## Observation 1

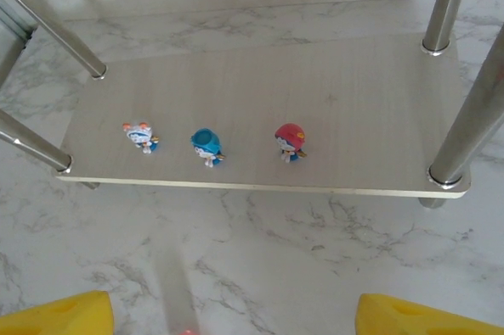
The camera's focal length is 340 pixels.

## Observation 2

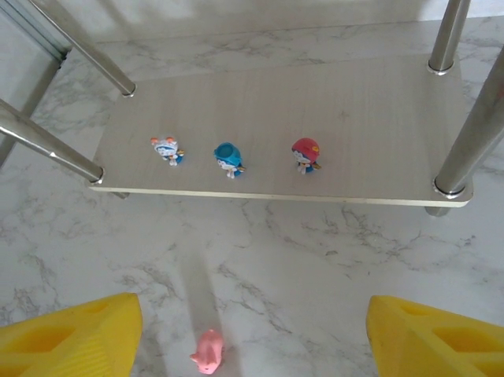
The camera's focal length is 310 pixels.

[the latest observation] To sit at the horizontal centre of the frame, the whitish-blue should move right.
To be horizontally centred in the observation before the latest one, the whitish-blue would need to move right.
